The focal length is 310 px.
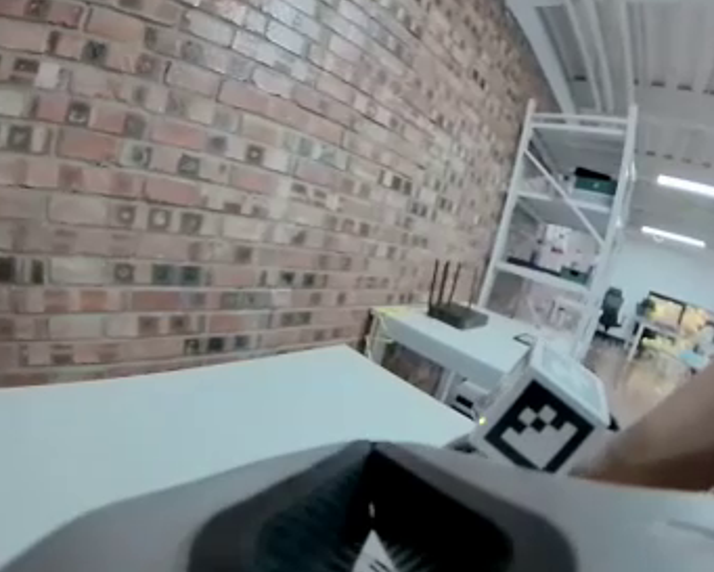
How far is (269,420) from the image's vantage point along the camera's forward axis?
418mm

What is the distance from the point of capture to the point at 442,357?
0.98 meters

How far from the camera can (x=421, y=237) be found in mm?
1260

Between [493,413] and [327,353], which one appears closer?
[493,413]

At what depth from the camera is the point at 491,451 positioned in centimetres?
18.3

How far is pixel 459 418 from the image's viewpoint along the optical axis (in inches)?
21.06

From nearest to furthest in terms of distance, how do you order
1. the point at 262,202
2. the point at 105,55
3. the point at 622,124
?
the point at 105,55 → the point at 262,202 → the point at 622,124

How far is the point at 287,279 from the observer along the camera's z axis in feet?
2.86

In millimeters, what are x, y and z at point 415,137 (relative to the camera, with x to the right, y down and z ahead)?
(211, -536, 1063)

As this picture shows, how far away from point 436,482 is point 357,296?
1.02m

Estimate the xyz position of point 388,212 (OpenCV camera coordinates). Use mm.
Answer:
(110, -256, 1079)

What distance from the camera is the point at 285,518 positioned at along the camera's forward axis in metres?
0.06

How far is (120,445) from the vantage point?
0.940 feet

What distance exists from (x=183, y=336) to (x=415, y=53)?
3.766 ft

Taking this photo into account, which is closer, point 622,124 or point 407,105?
point 407,105

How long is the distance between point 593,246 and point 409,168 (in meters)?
1.84

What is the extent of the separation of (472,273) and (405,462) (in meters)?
1.72

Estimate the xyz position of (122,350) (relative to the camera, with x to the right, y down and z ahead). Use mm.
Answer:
(-528, 147, 606)

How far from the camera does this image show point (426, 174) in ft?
3.81

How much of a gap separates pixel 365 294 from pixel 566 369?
92.6cm

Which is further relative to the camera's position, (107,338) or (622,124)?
(622,124)

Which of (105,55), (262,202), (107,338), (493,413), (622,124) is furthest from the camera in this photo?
(622,124)

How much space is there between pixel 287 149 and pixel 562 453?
805mm
